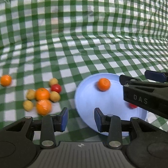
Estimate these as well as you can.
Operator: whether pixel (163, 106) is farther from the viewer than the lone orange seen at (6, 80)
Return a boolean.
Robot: False
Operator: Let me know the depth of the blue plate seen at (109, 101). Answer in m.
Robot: 0.303 m.
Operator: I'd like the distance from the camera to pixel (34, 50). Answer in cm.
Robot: 42.6 cm.
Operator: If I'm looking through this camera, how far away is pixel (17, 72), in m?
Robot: 0.333 m.
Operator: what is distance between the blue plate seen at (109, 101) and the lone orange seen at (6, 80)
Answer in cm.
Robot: 30.5 cm.
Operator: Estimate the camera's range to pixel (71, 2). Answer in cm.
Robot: 43.2 cm.
